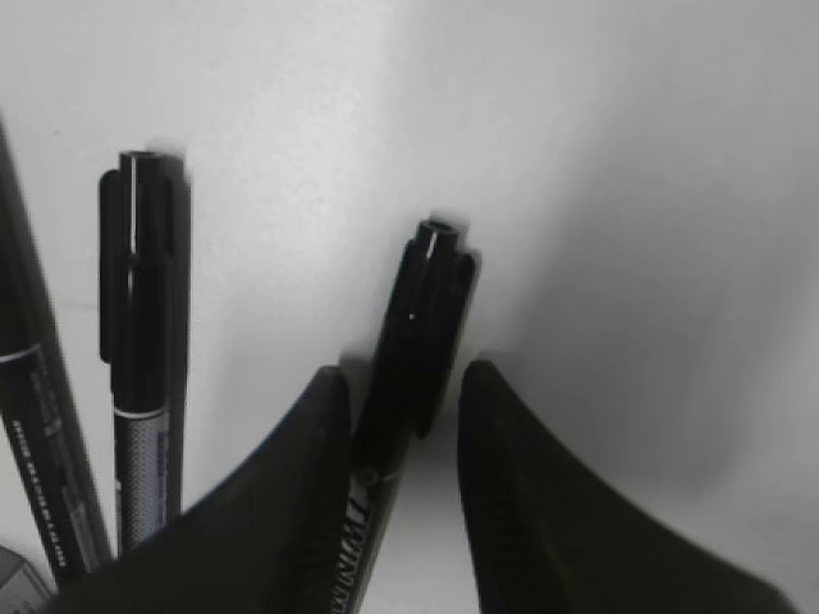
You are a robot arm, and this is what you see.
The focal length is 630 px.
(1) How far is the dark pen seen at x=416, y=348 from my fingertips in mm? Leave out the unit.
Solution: 23
